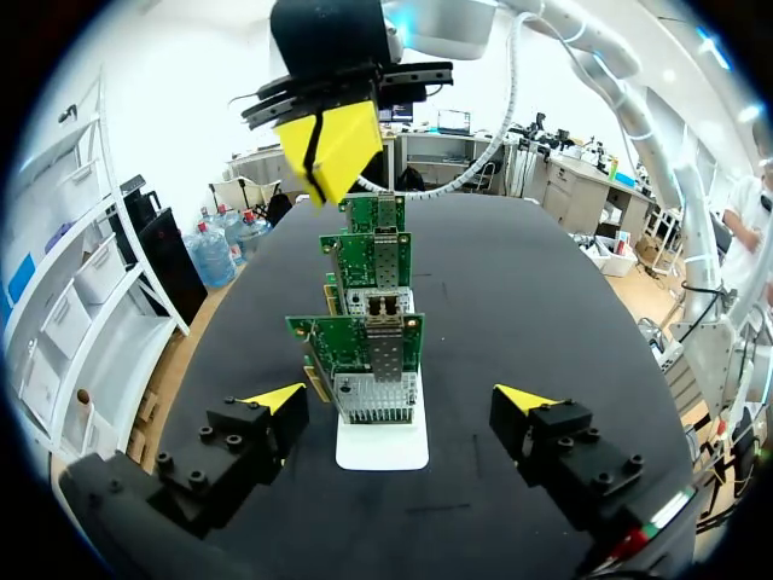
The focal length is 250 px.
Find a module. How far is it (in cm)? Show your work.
Pixel: (355, 363)
Edges: (307, 362), (419, 358)
Size in pixels = sqrt((419 - 307)**2 + (362 - 358)**2) = 112 px
Actual size ~ 6.1 cm
Distance from the camera = focal length * actual size / size in pixels = 250 * 6.1 / 112 = 13.6 cm
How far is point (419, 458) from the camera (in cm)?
18.5
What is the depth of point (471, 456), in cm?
18.7
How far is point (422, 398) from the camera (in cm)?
23.3
